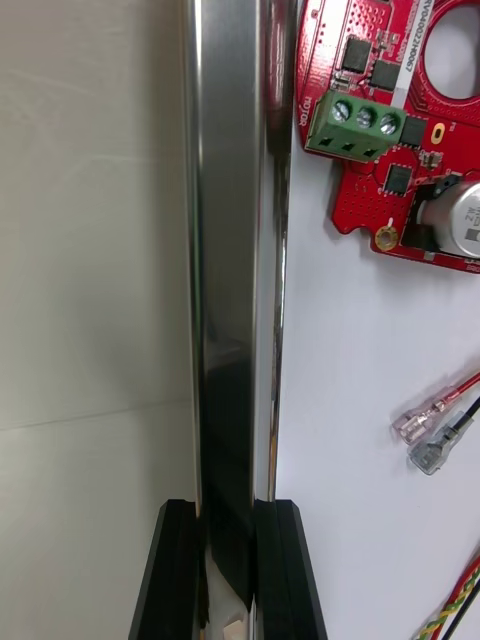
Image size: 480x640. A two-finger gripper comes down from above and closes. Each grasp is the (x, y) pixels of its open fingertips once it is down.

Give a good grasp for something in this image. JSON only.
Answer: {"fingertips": [[333, 194], [370, 58]]}

